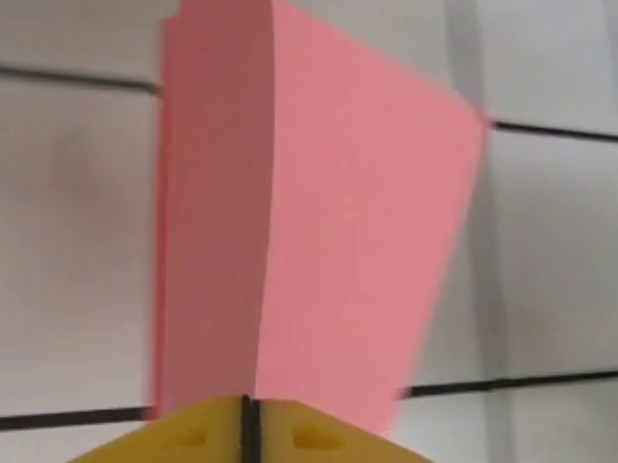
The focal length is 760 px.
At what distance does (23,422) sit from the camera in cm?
20.6

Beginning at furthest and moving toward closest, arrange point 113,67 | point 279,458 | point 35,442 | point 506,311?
point 506,311
point 113,67
point 35,442
point 279,458

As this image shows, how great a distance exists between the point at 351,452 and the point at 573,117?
0.28 meters

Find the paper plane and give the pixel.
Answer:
[294, 254]

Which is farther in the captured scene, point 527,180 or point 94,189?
point 527,180

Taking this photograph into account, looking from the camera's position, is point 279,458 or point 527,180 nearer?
point 279,458

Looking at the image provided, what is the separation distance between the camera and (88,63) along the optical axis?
0.23 meters

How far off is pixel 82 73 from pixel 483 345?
0.17 m

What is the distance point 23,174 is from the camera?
0.21m

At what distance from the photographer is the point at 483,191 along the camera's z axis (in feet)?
0.98

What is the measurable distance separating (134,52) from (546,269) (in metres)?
0.18

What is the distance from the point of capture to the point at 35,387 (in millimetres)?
208

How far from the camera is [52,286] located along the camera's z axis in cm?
21.3

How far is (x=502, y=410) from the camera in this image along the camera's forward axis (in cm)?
29.0

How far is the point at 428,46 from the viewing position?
0.29 m

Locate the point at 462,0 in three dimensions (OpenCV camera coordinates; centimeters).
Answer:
(6.3, -9.4, 30.7)

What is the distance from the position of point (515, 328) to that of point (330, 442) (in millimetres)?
231

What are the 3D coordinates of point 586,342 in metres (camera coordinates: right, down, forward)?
(0.110, 0.044, 0.317)
